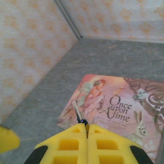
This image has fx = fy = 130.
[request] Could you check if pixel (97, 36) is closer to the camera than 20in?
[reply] No
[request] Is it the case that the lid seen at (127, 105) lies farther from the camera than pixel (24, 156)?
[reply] No
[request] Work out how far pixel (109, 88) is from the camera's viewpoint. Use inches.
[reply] Approx. 13.6in
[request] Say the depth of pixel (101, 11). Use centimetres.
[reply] Approx. 58.5cm
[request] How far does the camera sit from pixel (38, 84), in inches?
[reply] Approx. 27.9in
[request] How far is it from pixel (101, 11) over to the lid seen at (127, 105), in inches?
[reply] Approx. 18.5in
